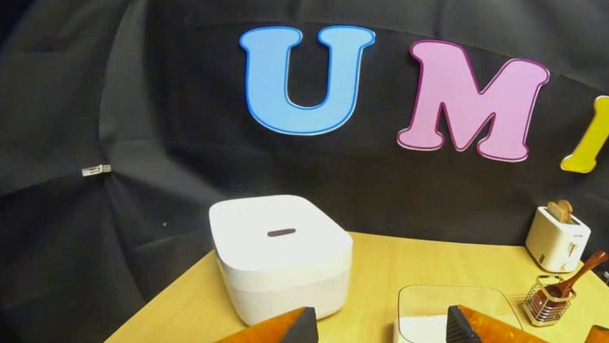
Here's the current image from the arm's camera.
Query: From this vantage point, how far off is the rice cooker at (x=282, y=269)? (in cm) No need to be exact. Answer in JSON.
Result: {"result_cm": 39}
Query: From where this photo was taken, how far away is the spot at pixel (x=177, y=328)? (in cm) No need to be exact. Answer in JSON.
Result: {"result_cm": 42}
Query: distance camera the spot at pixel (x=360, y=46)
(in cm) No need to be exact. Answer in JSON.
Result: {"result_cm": 59}
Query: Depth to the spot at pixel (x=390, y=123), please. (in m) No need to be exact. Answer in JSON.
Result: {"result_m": 0.64}
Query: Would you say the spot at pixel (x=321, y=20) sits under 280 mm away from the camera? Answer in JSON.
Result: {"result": false}
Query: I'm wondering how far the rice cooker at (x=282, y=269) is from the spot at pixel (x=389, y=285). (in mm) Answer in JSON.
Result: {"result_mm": 323}
